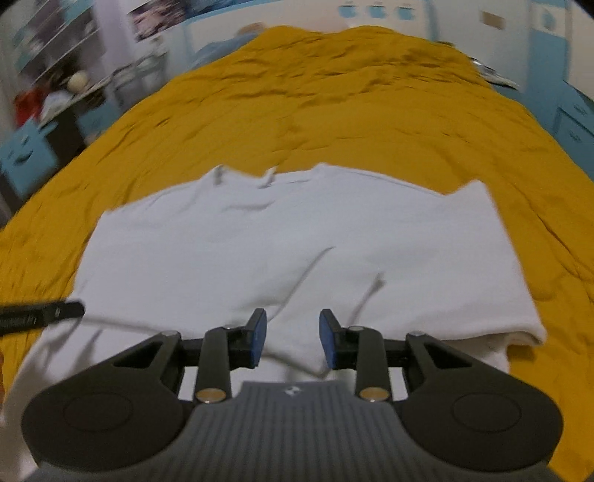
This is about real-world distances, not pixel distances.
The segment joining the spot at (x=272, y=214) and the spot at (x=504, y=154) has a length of 42.9cm.
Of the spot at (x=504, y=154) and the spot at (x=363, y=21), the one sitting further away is the spot at (x=363, y=21).
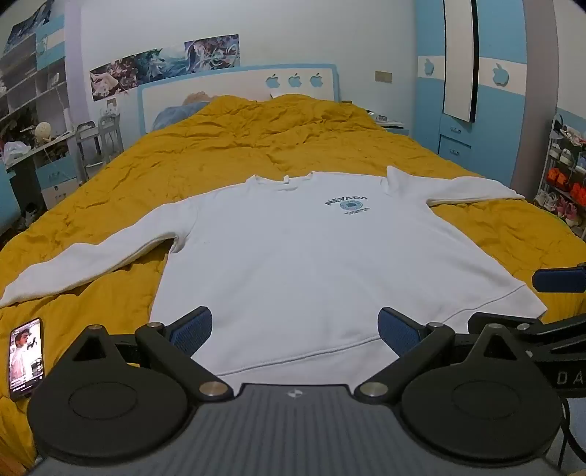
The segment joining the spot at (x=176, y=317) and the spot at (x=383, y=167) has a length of 69.6cm.
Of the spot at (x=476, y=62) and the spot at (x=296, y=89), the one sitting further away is the spot at (x=296, y=89).
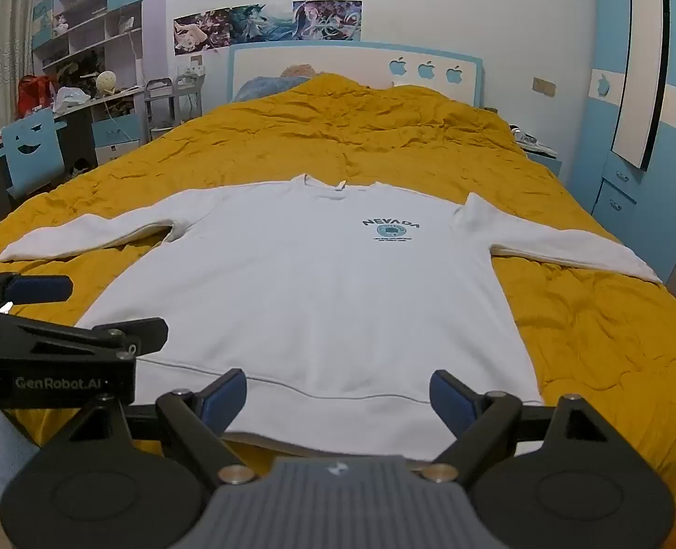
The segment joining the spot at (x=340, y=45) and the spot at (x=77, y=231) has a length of 188.6cm.
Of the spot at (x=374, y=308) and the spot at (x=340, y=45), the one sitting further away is the spot at (x=340, y=45).
